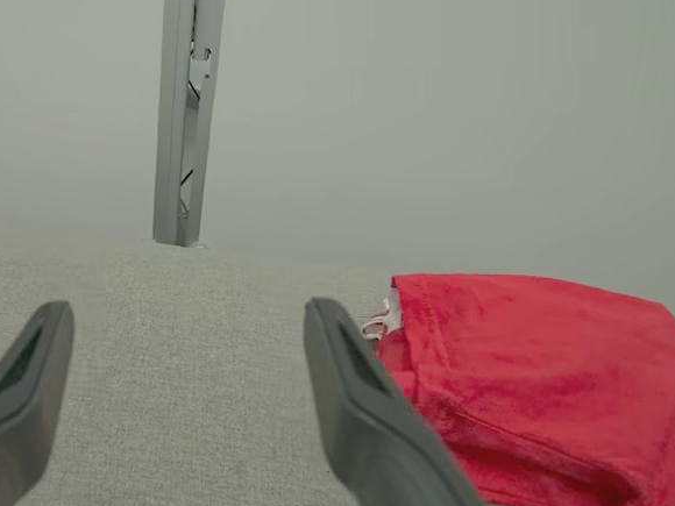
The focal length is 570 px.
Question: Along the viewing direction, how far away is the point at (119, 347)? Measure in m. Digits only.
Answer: 0.321

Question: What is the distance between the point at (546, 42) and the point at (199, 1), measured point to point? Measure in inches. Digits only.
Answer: 16.5

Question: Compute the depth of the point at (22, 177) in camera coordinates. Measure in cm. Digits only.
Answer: 73.3

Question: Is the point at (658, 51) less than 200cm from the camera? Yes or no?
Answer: Yes.

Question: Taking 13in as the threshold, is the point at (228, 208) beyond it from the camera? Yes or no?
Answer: Yes.

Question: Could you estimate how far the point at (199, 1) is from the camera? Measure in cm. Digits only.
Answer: 69.6

